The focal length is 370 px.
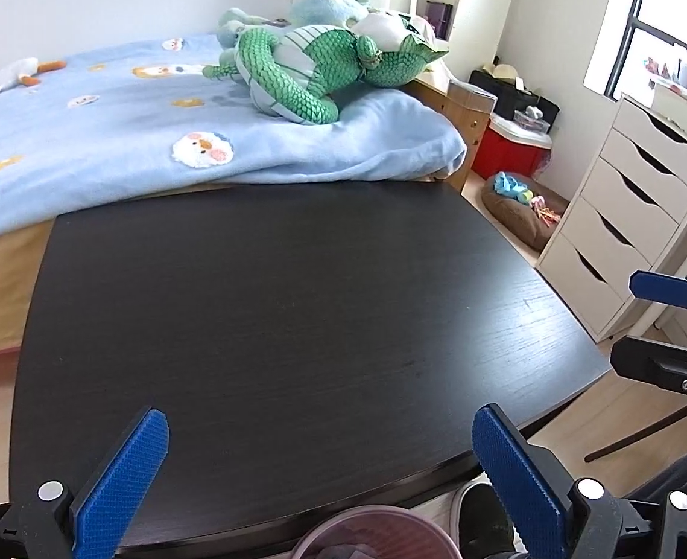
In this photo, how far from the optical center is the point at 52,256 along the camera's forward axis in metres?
0.316

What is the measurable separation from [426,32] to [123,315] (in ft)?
5.128

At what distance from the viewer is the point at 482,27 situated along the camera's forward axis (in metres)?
1.398

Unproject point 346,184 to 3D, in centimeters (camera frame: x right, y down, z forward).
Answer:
(0.5, -13.6, 52.2)

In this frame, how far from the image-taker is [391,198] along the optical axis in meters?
0.515

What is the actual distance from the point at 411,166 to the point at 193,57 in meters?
0.948

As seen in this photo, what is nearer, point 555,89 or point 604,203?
point 604,203

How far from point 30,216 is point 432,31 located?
158.1 centimetres

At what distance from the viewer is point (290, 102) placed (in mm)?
504

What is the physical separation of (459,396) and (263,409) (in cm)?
16.0

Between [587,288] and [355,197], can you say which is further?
[587,288]

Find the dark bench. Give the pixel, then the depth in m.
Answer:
[305, 322], 0.319 m

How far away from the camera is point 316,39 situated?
516mm

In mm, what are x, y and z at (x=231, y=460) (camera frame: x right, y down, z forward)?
(-73, 119, 216)

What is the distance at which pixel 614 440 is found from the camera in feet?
2.350

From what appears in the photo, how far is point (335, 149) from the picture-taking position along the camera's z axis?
513 mm

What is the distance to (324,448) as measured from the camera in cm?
23.5
